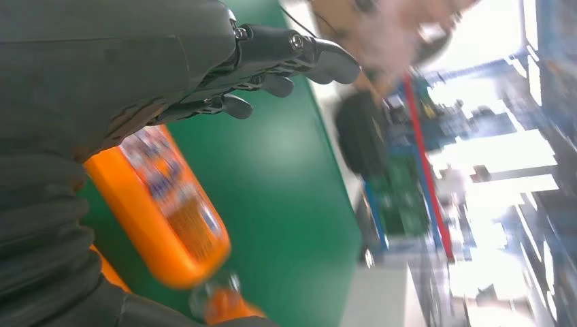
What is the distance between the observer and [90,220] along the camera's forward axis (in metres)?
0.264
